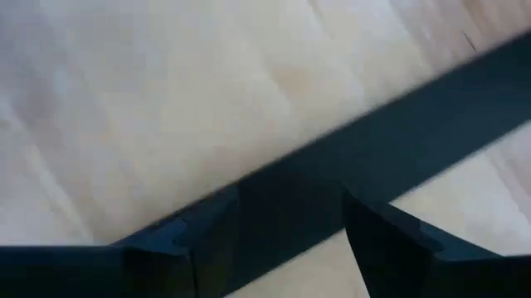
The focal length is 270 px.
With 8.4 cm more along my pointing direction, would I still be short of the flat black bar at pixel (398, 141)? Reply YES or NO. NO.
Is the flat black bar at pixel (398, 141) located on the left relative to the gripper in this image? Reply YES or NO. NO.
